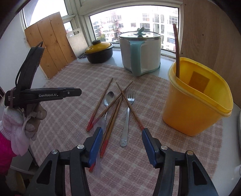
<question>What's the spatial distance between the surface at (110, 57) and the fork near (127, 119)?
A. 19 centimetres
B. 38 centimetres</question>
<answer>B</answer>
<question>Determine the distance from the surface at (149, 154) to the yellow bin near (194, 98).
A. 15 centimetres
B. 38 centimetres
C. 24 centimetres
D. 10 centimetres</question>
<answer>D</answer>
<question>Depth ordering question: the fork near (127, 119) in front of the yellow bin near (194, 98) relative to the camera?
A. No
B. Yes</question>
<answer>A</answer>
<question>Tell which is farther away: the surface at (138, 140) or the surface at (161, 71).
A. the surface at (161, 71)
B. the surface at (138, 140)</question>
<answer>A</answer>
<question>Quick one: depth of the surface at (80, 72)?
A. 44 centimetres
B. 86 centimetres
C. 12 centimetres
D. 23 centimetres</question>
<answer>A</answer>
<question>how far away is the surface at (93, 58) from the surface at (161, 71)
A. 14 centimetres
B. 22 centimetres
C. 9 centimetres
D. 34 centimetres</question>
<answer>D</answer>
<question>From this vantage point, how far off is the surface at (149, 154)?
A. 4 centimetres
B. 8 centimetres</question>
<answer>B</answer>
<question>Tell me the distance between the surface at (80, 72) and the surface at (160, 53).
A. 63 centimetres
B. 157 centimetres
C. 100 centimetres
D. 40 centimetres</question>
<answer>D</answer>
